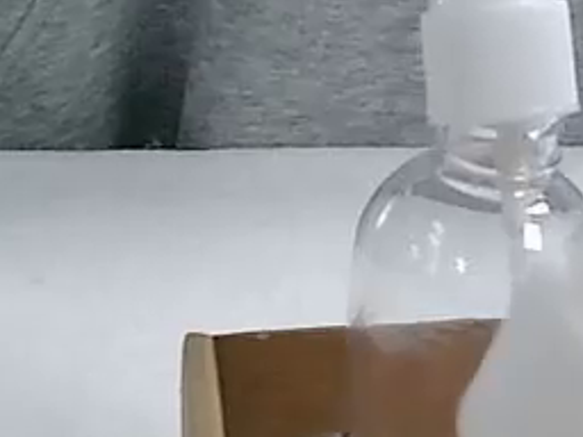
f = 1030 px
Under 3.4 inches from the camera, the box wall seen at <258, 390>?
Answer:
no
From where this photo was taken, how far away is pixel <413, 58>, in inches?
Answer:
roughly 14.5 inches
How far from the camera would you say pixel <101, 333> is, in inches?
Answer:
roughly 11.2 inches
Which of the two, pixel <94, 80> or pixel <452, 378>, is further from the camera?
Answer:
pixel <94, 80>
